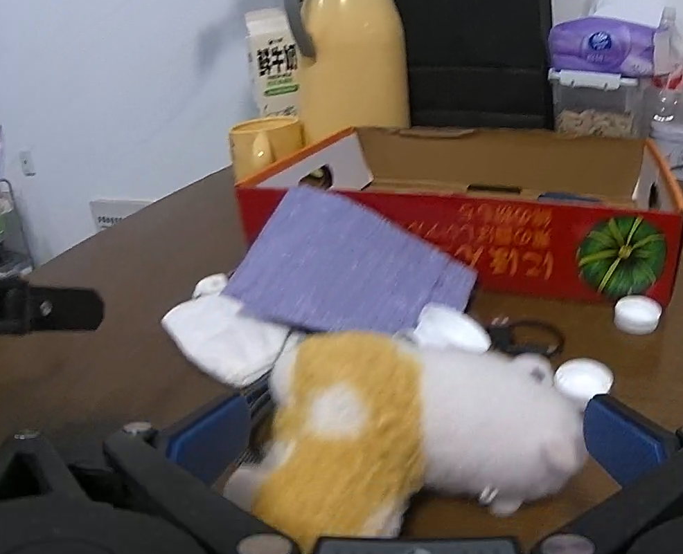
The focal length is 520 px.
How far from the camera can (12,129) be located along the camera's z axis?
147.5 cm

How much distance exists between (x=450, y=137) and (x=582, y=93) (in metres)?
0.19

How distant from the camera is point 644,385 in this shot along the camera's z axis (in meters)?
0.24

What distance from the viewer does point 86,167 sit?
1328 millimetres

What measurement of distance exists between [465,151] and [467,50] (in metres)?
0.20

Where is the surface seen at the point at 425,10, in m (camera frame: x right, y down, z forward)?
(0.105, -0.366, 0.633)

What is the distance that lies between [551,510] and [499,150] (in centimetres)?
41.0

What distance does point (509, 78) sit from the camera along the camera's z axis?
2.006 feet

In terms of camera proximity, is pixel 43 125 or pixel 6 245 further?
pixel 6 245

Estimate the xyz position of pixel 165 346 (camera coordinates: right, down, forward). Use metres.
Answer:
(-0.122, 0.047, 0.338)

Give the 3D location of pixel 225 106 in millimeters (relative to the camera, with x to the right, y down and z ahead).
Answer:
(-246, -346, 1003)

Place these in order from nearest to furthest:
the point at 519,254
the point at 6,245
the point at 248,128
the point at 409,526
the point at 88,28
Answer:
the point at 409,526, the point at 519,254, the point at 248,128, the point at 88,28, the point at 6,245

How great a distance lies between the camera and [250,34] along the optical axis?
2.235ft

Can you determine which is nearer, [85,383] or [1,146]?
[85,383]

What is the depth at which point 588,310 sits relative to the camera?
0.31 metres

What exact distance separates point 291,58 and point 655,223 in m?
0.59

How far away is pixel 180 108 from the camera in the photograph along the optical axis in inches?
42.01

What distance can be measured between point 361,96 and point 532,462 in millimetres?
517

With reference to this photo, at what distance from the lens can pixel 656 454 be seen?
0.276ft

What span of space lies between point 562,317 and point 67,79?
1424mm

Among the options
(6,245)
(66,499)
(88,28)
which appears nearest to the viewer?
(66,499)

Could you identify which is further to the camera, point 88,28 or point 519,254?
point 88,28

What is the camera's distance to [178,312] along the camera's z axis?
35.5 centimetres
